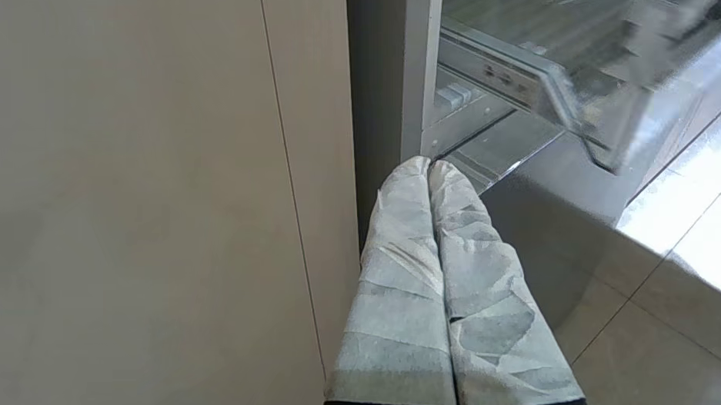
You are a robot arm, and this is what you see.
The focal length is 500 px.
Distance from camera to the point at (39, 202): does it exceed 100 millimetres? Yes
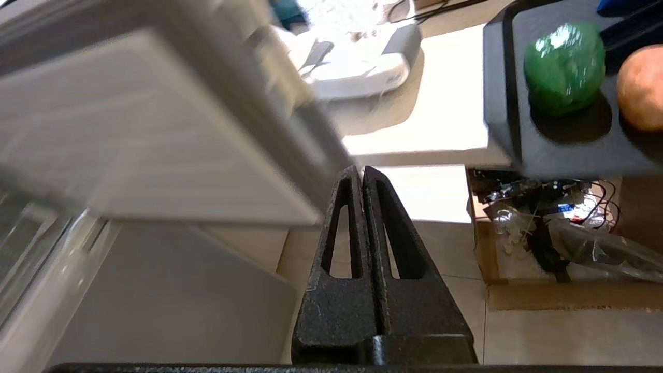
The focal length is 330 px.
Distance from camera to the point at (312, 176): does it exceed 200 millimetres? Yes
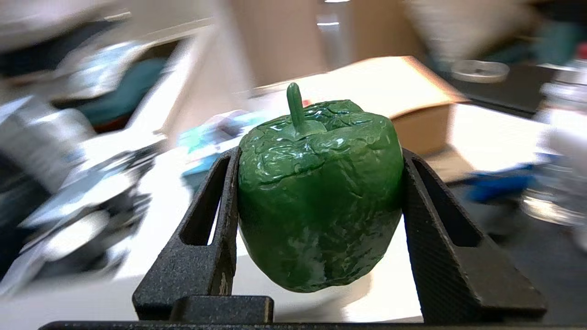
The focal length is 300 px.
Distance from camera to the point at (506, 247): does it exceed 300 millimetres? Yes
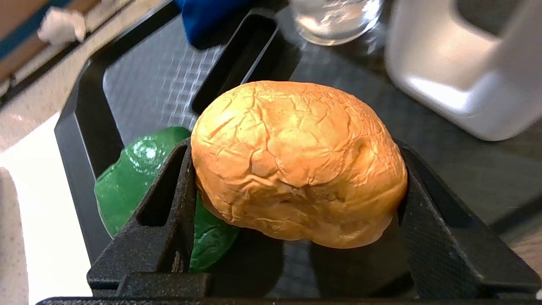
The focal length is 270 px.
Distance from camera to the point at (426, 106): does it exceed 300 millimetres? No
